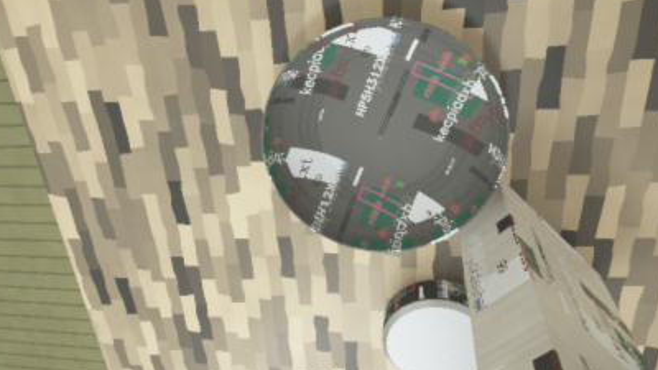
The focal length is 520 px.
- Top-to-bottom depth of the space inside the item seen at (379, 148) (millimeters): 39
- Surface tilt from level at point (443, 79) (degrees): 27
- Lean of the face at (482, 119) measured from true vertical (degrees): 47
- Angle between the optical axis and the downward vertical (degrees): 26
